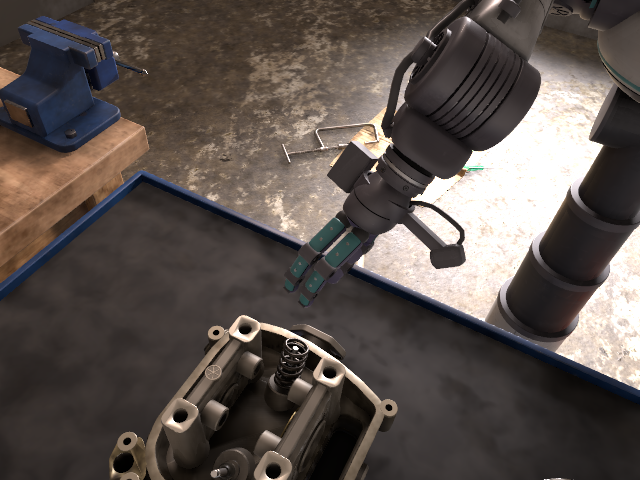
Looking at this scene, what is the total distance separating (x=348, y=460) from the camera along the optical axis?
1.328ft

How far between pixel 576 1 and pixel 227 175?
165.7 centimetres

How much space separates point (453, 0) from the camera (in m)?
3.397

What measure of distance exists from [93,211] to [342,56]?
2.445 meters

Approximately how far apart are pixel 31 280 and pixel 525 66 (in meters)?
0.512

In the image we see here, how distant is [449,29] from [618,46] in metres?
0.394

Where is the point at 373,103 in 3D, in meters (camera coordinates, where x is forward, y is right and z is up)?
(2.532, 0.262, 0.668)

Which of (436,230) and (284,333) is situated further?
(436,230)

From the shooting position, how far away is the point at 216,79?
2.585 metres

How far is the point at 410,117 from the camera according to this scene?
31.7 cm

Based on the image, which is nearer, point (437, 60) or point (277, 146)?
point (437, 60)

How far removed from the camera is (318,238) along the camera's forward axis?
34.6 cm

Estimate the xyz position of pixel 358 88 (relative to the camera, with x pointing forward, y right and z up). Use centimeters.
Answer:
(261.4, 19.4, 76.5)

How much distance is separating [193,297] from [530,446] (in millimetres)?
355

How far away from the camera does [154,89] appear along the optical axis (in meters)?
2.491

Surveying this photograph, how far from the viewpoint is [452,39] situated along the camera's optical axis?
11.47 inches

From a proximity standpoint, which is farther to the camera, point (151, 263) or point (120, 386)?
point (151, 263)

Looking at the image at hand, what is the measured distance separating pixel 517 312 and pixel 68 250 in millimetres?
781

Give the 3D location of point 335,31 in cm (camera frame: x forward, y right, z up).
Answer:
(300.6, 9.0, 121.2)

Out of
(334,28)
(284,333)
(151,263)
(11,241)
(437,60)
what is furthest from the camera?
(334,28)

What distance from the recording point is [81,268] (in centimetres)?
56.3

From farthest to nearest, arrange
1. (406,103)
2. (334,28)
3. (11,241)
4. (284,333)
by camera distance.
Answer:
(334,28) > (11,241) > (284,333) > (406,103)

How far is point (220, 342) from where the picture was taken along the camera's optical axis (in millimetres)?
448
